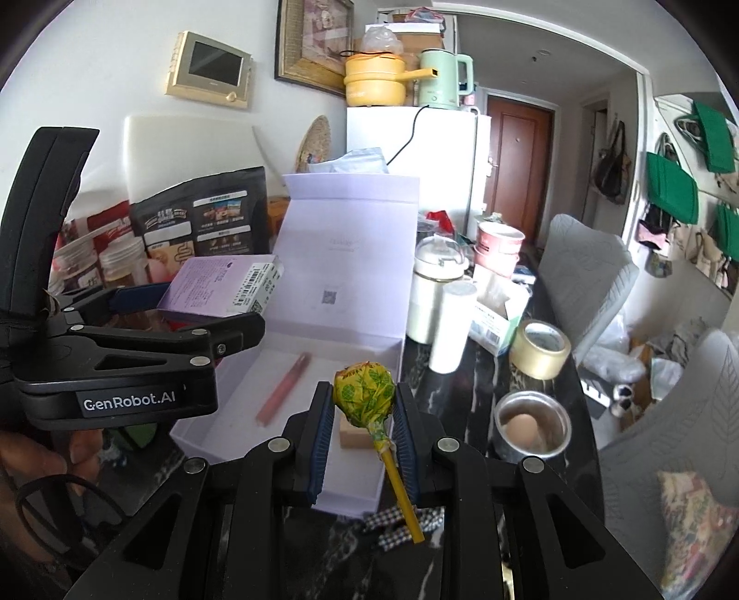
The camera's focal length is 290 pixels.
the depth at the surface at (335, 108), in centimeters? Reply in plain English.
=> Approximately 89.1 centimeters.
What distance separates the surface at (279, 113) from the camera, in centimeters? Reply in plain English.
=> Its depth is about 62.9 centimeters.
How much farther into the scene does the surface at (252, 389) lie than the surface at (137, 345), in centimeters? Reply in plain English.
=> It's 27.5 centimeters deeper.
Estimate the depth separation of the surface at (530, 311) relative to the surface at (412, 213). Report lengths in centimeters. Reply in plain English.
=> About 13.3 centimeters.
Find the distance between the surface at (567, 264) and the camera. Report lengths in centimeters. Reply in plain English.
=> Approximately 60.0 centimeters.
